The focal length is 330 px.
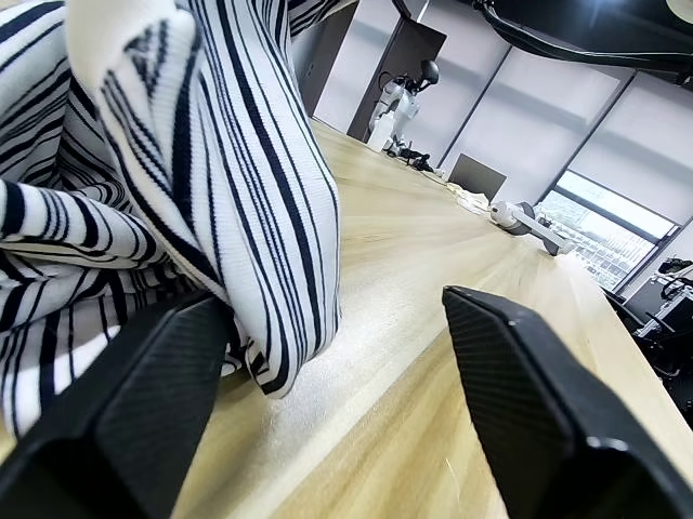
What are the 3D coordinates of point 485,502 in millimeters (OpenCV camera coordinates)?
(54, 89, 129)

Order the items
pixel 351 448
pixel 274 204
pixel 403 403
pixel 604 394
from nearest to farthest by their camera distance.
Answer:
pixel 604 394 < pixel 274 204 < pixel 351 448 < pixel 403 403

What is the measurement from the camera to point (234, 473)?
0.310 ft

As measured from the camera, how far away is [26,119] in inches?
3.45

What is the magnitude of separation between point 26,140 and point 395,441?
6.24 inches

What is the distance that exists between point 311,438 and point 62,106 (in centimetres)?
13.0

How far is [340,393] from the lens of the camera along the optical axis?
0.459 feet

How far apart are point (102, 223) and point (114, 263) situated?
0.053ft

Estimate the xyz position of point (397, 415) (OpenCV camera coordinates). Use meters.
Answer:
(0.022, 0.061, 0.145)

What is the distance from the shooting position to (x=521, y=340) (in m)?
0.063

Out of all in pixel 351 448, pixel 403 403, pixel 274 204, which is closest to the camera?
pixel 274 204

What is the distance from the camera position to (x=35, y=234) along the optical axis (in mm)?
74

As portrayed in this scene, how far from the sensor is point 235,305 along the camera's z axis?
0.262 feet

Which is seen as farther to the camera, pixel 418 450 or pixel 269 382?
pixel 418 450

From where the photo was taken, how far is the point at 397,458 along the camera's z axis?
12.6cm

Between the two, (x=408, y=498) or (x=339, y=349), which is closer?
(x=408, y=498)

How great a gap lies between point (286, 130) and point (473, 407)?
3.79 inches

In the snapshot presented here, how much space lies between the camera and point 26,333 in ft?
0.293

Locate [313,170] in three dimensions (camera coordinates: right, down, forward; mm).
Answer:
(-12, -36, 109)

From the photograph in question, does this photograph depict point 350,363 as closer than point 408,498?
No

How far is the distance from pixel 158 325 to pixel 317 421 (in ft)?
0.255

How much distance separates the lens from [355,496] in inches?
4.18
